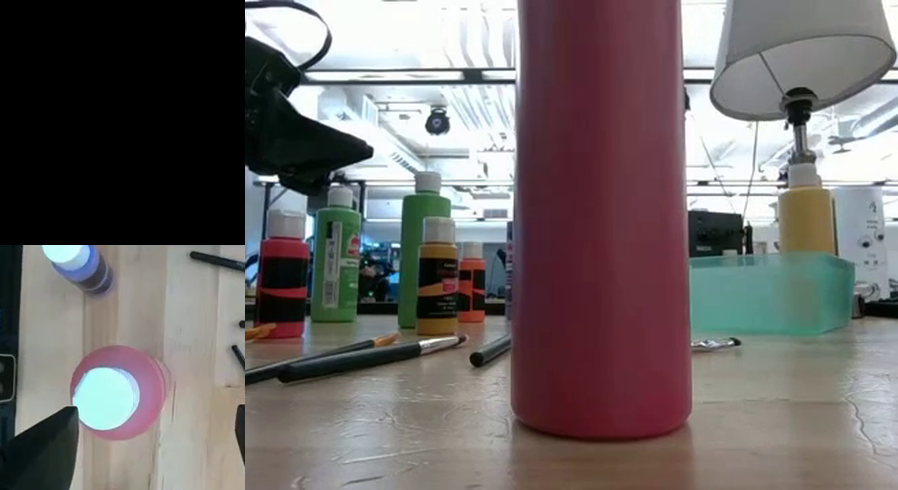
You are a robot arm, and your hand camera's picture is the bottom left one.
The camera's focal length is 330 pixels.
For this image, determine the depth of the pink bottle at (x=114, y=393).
5.5 inches
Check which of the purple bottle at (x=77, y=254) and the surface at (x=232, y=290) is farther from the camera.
the surface at (x=232, y=290)
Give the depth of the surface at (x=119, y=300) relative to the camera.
12.0 inches
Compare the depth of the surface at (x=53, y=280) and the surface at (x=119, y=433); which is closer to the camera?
the surface at (x=119, y=433)
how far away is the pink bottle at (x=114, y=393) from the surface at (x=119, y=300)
7.1 inches
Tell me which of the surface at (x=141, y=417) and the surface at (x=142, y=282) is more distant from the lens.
the surface at (x=142, y=282)
